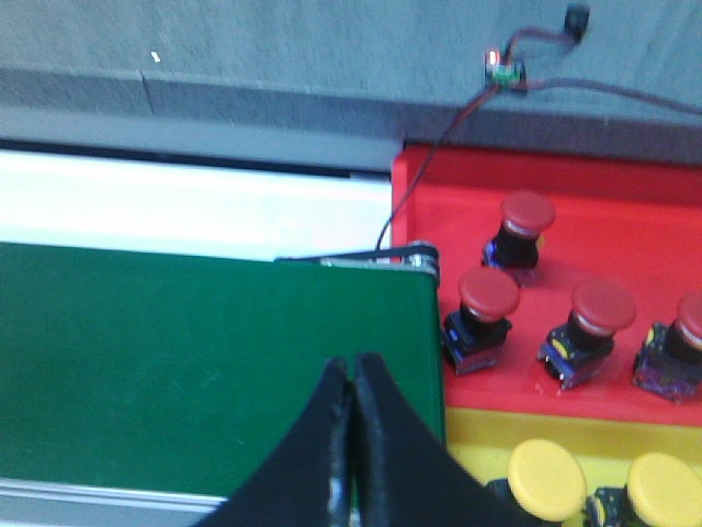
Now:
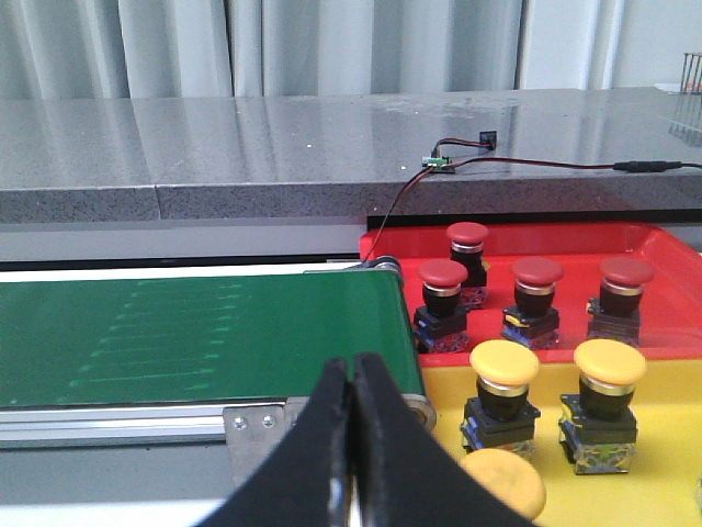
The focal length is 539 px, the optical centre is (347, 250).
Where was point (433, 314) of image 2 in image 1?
[468, 331]
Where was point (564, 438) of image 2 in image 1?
[586, 508]
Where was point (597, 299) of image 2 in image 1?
[663, 329]
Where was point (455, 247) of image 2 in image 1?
[508, 225]
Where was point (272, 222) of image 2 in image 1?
[288, 129]
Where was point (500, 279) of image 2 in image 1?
[550, 236]
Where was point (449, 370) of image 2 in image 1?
[477, 413]
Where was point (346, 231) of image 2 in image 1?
[376, 145]
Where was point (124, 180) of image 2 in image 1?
[102, 57]
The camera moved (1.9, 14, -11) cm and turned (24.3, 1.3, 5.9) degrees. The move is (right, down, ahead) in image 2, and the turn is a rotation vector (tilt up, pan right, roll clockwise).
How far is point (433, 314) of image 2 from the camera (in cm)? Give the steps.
In image 1: (468, 331)
Lens distortion: small
With the camera's turn undone = (468, 331) rotated by (-24.3, -1.3, -5.9) degrees = (497, 580)
Shift in y = 580 - 314 = 266 px
Pixels from centre = 580 - 250 = 330 px
Depth = (focal length * move down - pixels from centre * move ahead) / shift = (539 * 14 - 330 * (-11)) / 266 = (7546 - (-3630)) / 266 = 11176 / 266 = 42.0 cm
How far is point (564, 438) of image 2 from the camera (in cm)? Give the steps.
In image 1: (586, 508)
Lens distortion: small
With the camera's turn undone = (586, 508) rotated by (-24.3, -1.3, -5.9) degrees = (707, 840)
Shift in y = 840 - 438 = 402 px
Pixels from centre = 840 - 250 = 590 px
Depth = (focal length * move down - pixels from centre * move ahead) / shift = (539 * 14 - 590 * (-11)) / 402 = (7546 - (-6490)) / 402 = 14036 / 402 = 34.9 cm
